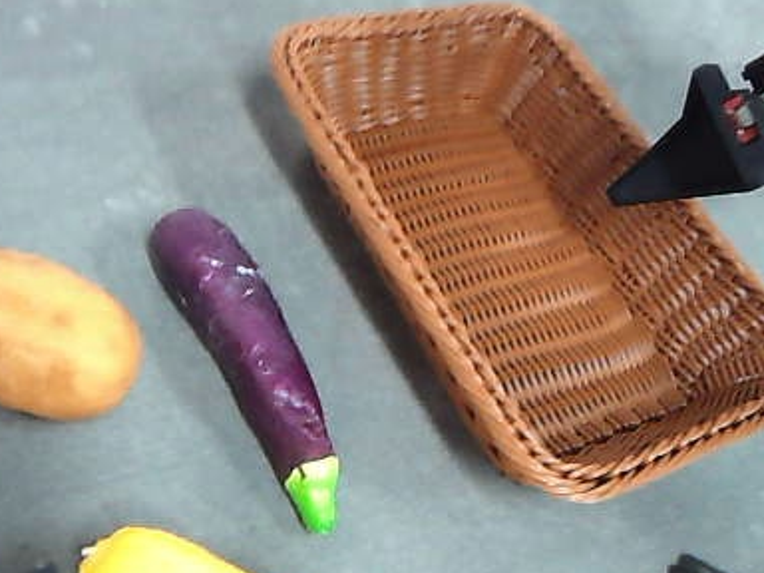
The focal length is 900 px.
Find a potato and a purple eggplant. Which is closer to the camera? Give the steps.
Potato: at (4, 325), depth ≈ 34.8 cm
Purple eggplant: at (203, 267), depth ≈ 41.2 cm
Depths: 34.8 < 41.2
Answer: potato
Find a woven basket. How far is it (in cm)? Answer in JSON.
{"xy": [605, 345], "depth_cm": 50.2}
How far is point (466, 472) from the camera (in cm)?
44.2
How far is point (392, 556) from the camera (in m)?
0.407
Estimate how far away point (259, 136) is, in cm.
52.3
